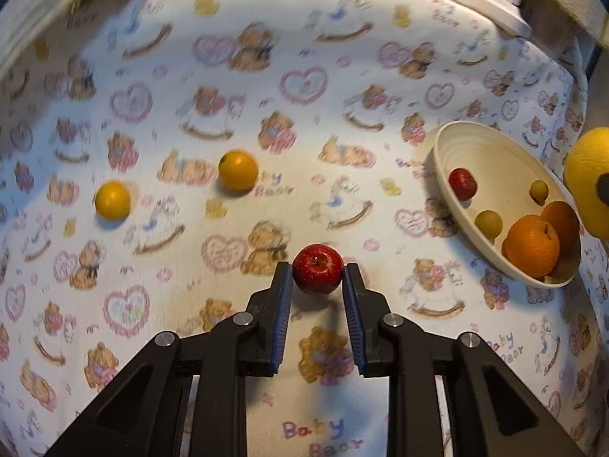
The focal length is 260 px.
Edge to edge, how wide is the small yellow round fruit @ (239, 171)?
1.1 inches
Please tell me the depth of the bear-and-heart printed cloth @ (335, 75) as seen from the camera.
7.0 inches
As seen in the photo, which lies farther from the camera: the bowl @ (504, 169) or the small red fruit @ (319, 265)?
The bowl
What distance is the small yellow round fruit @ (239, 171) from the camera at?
6.5 inches
